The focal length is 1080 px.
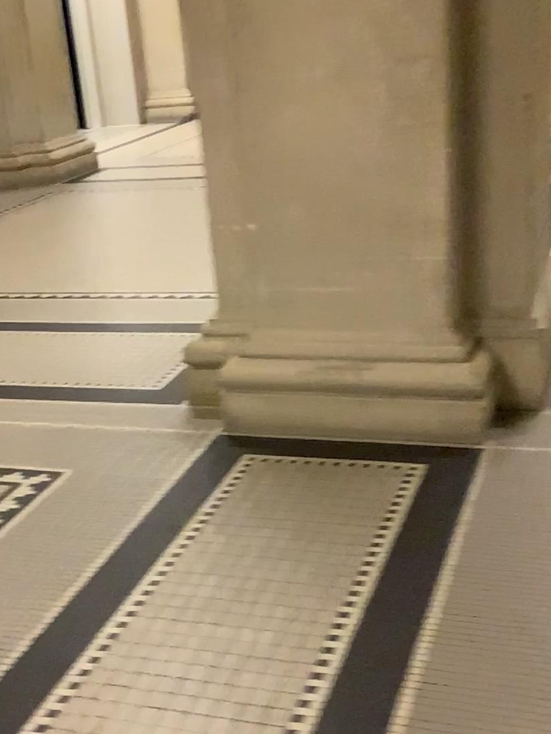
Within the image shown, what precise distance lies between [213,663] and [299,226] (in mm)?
1279

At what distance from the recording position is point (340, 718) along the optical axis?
175 centimetres

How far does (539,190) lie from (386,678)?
1502 millimetres

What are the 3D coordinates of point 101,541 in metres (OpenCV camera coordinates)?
(-0.39, 0.40, 2.43)

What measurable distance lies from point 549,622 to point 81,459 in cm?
137

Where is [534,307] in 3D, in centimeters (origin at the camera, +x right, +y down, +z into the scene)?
(70, -16, 297)

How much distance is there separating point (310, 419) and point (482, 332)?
520 mm

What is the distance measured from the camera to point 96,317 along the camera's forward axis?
4.17 metres

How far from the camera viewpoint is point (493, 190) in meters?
2.78

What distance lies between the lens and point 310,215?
9.20ft

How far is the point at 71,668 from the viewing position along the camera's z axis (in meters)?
1.95

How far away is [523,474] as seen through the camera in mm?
2576

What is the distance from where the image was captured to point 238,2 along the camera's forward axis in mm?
2690

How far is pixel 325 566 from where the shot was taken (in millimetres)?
2233

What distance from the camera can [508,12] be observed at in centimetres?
262

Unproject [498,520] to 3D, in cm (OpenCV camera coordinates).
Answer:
(48, 34, 237)
